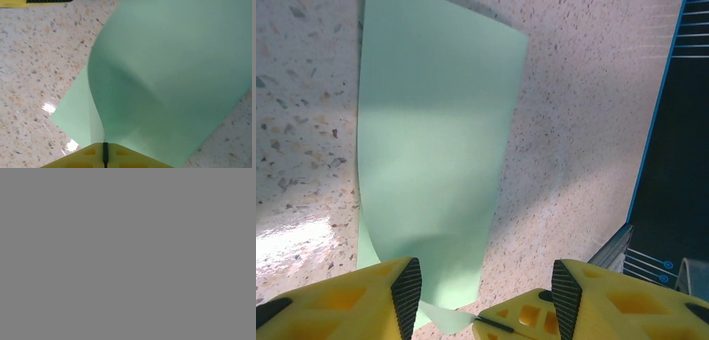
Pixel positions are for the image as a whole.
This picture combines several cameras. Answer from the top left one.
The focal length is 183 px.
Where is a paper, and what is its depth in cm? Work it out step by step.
Location: (168, 73)
Endpoints: (105, 23), (239, 100)
Size in pixels = √((239 - 105)² + (100 - 23)²) = 155 px
Real size ≈ 9.9 cm
Depth = focal length · real size / size in pixels = 183 · 9.9 / 155 = 11.7 cm
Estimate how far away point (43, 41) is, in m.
0.15
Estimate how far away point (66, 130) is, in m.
0.14
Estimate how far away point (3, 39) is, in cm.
16.0
